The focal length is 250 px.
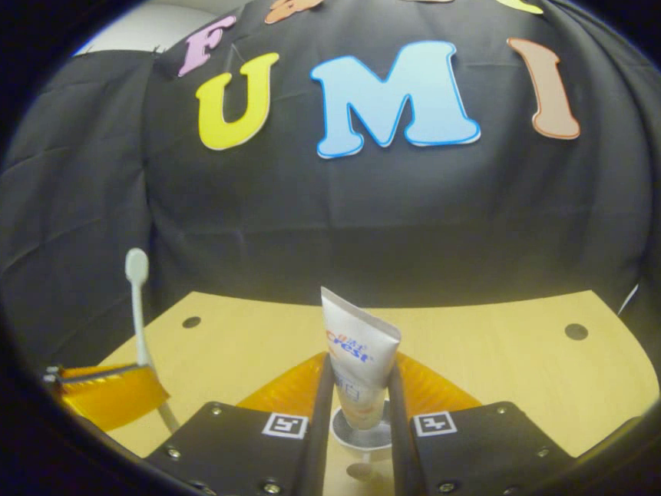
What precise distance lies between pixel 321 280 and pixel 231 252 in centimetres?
30.0

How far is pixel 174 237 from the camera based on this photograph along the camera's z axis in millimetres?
788

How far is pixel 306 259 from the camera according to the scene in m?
0.61

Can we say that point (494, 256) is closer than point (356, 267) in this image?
Yes

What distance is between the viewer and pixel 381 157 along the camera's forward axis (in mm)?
467

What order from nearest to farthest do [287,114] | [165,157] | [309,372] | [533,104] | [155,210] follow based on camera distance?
[309,372], [533,104], [287,114], [165,157], [155,210]

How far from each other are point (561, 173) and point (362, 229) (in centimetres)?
47.6

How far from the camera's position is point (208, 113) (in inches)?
22.54

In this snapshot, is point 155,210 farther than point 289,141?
Yes

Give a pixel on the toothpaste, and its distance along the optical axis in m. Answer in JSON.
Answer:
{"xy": [358, 360], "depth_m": 0.111}

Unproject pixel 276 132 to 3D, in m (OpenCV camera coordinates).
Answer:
(-0.140, -0.319, 0.534)

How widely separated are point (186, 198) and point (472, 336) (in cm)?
88.6

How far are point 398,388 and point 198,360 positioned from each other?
44.5cm

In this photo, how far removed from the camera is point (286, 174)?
0.56m

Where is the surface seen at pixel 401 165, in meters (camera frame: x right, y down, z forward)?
(0.140, -0.189, 0.454)

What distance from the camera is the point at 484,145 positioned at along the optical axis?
366 mm

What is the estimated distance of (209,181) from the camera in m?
0.65

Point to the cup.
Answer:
[361, 438]

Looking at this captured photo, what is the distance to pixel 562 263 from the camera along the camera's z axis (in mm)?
375
